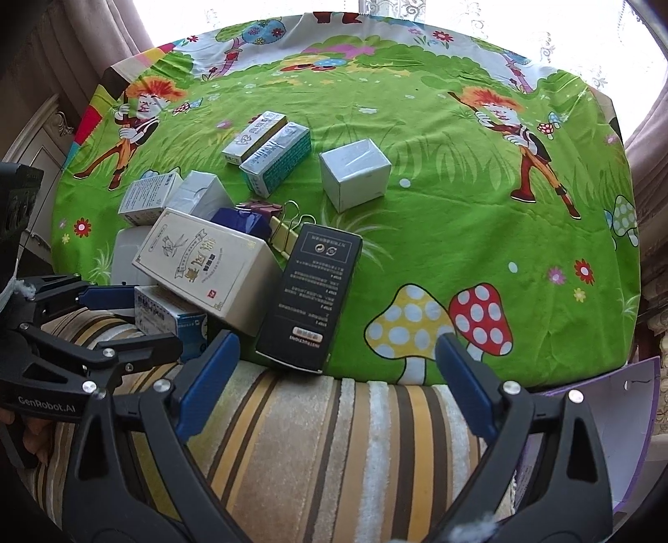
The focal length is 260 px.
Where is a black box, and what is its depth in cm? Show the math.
Position in the image: (311, 296)
Endpoints: (278, 286), (343, 307)
Size in the image = sqrt((343 - 278)**2 + (307 - 286)**2) = 68 px
Actual size ~ 3.8 cm
Distance from the camera = focal length * actual size / size in the image = 260 * 3.8 / 68 = 14.5 cm
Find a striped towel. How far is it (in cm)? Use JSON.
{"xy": [334, 438], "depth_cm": 9.6}
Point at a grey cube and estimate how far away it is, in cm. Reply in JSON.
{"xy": [355, 173], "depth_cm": 17.3}
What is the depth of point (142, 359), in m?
0.094
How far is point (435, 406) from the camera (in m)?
0.120
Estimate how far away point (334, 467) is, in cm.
8.2
